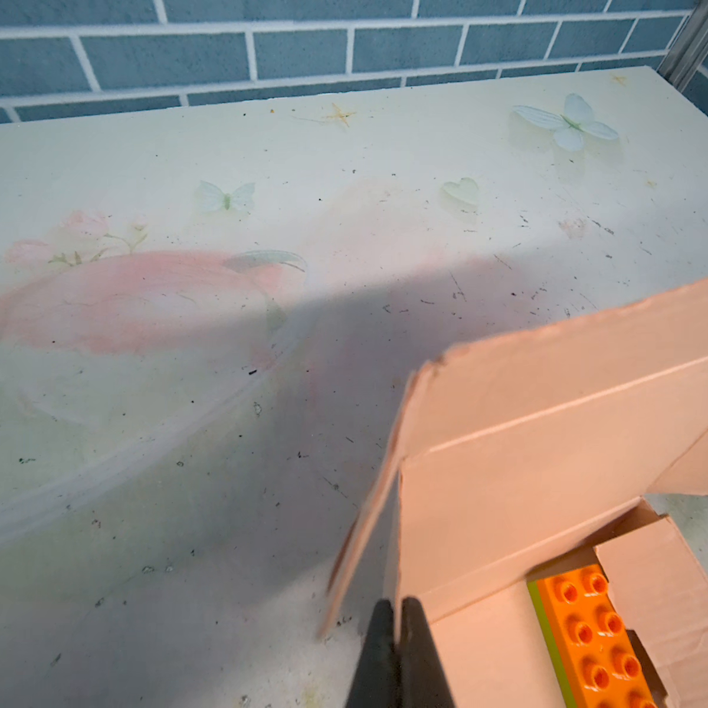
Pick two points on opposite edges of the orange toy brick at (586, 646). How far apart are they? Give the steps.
Actual span ≈ 3.5 cm
Opposite edges: (552, 658), (626, 633)
Span in the image = √((626 - 552)² + (658 - 633)²) = 78 px
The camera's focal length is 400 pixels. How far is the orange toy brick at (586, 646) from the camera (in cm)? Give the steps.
Distance = focal length · actual span / span in the image = 400 · 3.5 / 78 = 17.9 cm
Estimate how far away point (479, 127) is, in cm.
40.5
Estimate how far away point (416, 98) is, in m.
0.410
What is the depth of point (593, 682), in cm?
17.6
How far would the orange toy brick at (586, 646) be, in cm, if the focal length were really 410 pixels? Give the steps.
Distance = focal length · actual span / span in the image = 410 · 3.5 / 78 = 18.4 cm
